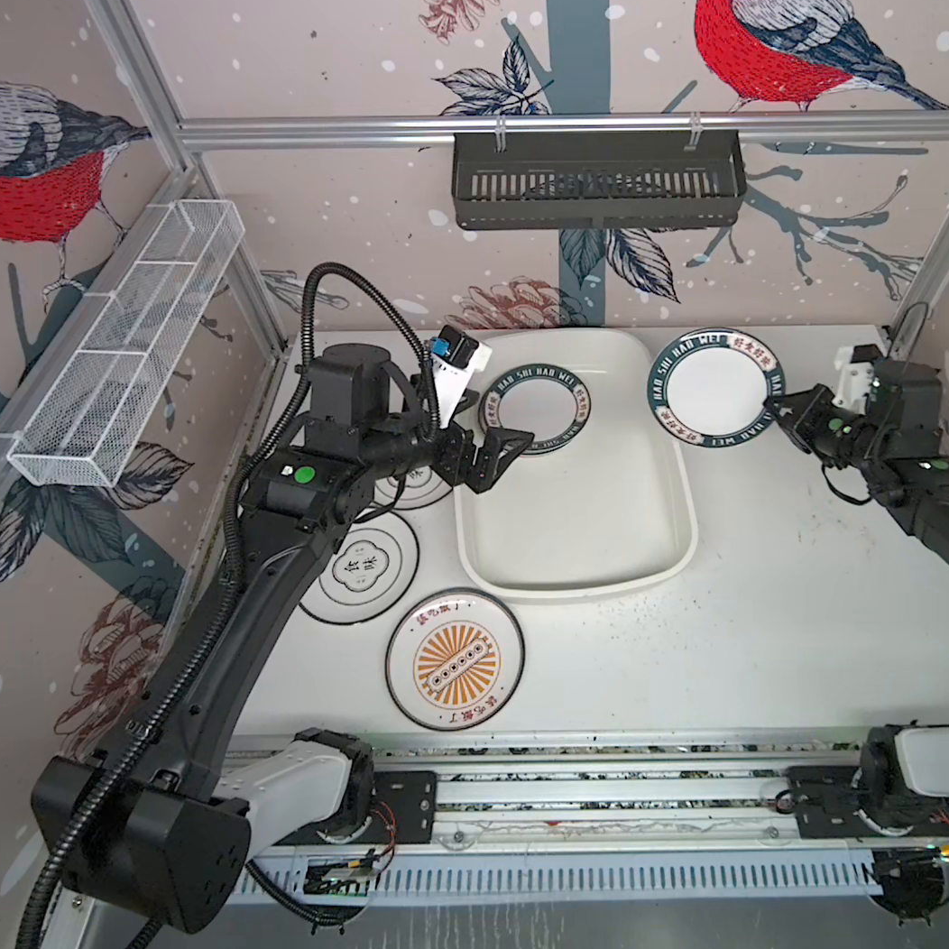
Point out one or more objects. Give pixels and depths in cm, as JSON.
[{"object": "black corrugated cable conduit", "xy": [209, 604], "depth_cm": 44.8}, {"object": "orange sunburst plate", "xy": [454, 659], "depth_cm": 85.2}]
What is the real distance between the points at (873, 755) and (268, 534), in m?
0.630
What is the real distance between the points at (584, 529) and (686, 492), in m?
0.161
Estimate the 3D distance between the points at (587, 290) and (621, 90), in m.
0.362
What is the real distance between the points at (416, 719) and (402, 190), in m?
0.777
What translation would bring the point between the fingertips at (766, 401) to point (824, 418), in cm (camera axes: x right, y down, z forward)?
3.3, 1.7, -10.5
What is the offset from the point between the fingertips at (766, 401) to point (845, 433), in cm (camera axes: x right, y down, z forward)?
4.5, 3.3, -13.3
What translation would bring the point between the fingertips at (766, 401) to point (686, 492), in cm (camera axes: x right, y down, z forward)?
-9.4, 12.7, 5.6
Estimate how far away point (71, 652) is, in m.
0.778
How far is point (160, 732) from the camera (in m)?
0.398
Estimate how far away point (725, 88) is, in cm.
93.9
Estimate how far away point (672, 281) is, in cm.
119.8
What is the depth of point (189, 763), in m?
0.395
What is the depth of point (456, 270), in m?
1.172
